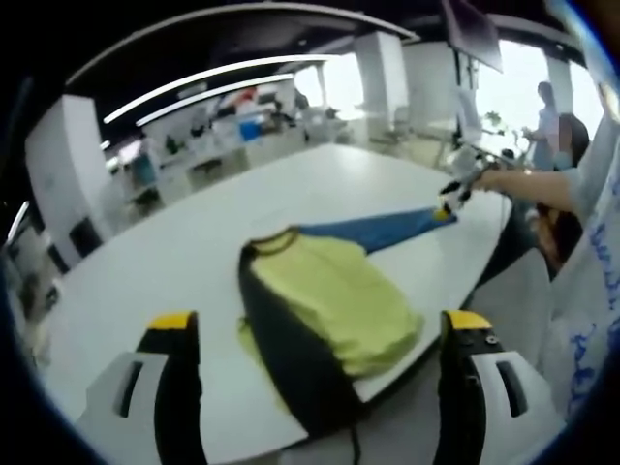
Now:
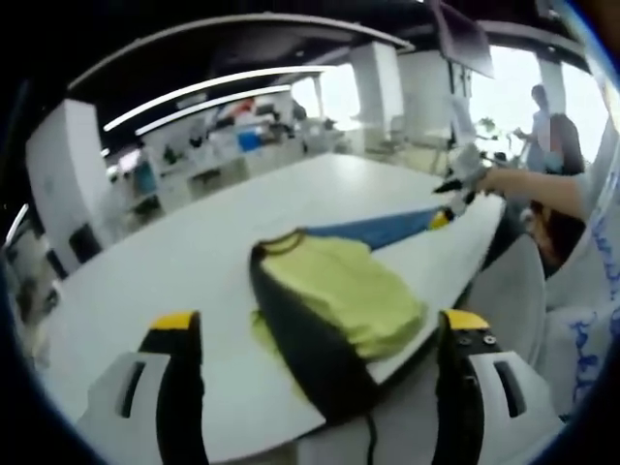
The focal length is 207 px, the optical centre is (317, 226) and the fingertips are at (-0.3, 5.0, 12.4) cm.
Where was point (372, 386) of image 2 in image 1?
[358, 403]
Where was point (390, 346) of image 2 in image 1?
[379, 364]
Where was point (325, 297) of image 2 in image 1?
[313, 306]
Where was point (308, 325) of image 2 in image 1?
[295, 334]
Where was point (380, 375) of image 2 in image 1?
[366, 393]
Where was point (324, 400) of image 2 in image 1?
[308, 414]
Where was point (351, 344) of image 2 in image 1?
[337, 360]
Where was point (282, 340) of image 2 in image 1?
[266, 351]
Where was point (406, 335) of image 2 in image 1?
[397, 353]
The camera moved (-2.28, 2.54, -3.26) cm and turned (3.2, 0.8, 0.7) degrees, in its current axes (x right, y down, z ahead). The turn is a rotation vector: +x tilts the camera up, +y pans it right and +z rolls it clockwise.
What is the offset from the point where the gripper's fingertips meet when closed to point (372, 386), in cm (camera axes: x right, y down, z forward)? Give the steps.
In image 1: (358, 403)
Lens distortion: too large to triangulate
Depth by eye ≈ 21.3 cm
Right of the camera ≈ 7.5 cm
Down from the camera ≈ 21.8 cm
From the fingertips = (right, down, depth) − fingertips = (7.5, 21.8, 21.3) − (-0.3, 5.0, 12.4) = (7.8, 16.8, 8.9) cm
If I closed now, would that point be between the fingertips? no
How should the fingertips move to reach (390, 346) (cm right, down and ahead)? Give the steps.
In image 1: (379, 364)
Lens distortion: too large to triangulate
Depth by eye ≈ 25.6 cm
Right of the camera ≈ 10.9 cm
Down from the camera ≈ 17.8 cm
From the fingertips = (right, down, depth) − fingertips = (10.9, 17.8, 25.6) − (-0.3, 5.0, 12.4) = (11.2, 12.8, 13.2) cm
If I closed now, would that point be between the fingertips? no
